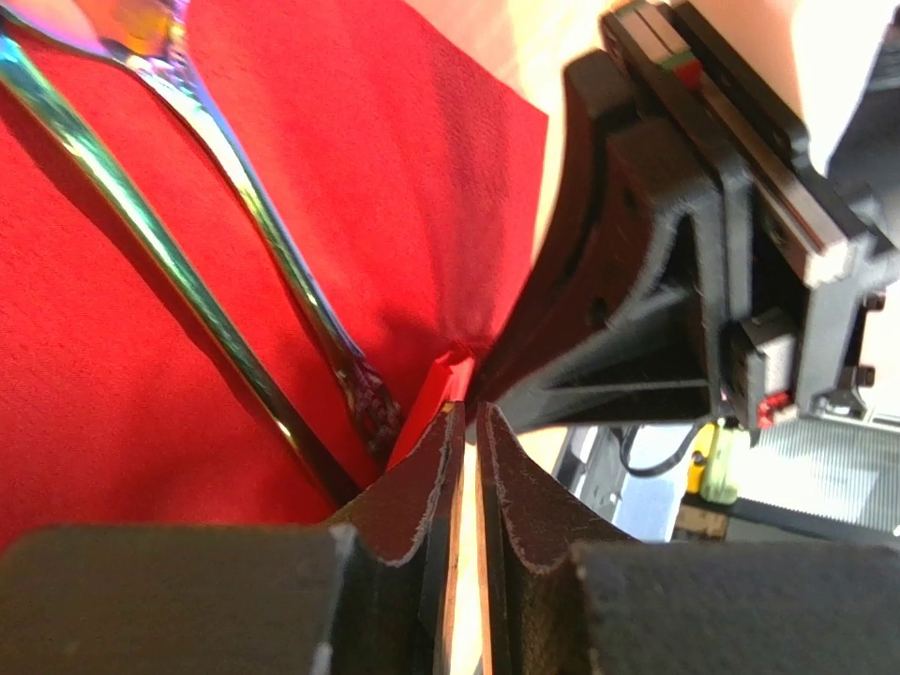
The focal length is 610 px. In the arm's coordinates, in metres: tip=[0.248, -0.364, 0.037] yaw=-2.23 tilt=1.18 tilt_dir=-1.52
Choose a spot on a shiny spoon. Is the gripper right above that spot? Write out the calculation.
Shiny spoon: at (128, 31)
Spot straight below the gripper: (380, 402)
Offset right in the picture ≈ -0.062 m
Offset up in the picture ≈ 0.076 m
Picture right, in the arm's axes = (cos(yaw), sin(yaw)) = (cos(-2.23), sin(-2.23)) = (-0.612, -0.790)
Picture up, in the arm's axes = (-sin(yaw), cos(yaw)) = (0.790, -0.612)
Move = offset right × picture right + offset up × picture up = -0.062 × (-0.612, -0.790) + 0.076 × (0.790, -0.612) = (0.098, 0.002) m
Goal = tip + move = (0.248, -0.364) + (0.098, 0.002) = (0.346, -0.362) m
Length of the move = √(0.098² + 0.002²) = 0.098 m
Lined up (within 0.02 m)? 0.098 ≥ 0.02, so no
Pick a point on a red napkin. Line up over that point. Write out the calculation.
Red napkin: at (62, 413)
Spot straight below the gripper: (380, 402)
Offset right in the picture ≈ -0.078 m
Offset up in the picture ≈ 0.021 m
Picture right, in the arm's axes = (cos(yaw), sin(yaw)) = (cos(-2.23), sin(-2.23)) = (-0.612, -0.790)
Picture up, in the arm's axes = (-sin(yaw), cos(yaw)) = (0.790, -0.612)
Move = offset right × picture right + offset up × picture up = -0.078 × (-0.612, -0.790) + 0.021 × (0.790, -0.612) = (0.064, 0.049) m
Goal = tip + move = (0.248, -0.364) + (0.064, 0.049) = (0.312, -0.315) m
Length of the move = √(0.064² + 0.049²) = 0.081 m
Lined up already (within 0.02 m)? 0.081 ≥ 0.02, so no
